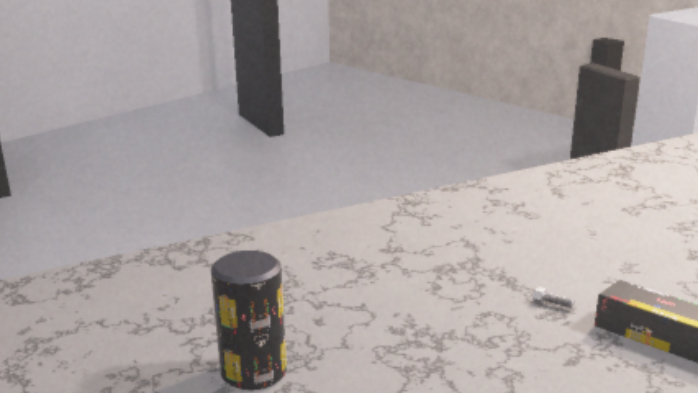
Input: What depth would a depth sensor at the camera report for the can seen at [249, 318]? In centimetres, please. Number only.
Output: 79.7
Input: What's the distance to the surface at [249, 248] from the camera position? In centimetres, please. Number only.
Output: 113.1
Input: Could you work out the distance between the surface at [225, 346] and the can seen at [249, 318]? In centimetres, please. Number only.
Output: 4.4
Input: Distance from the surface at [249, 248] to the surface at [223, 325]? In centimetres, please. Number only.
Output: 32.7
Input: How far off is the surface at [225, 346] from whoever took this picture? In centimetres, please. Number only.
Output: 81.7
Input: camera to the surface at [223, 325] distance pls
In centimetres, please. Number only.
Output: 80.8
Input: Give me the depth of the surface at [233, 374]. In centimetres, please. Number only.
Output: 82.4
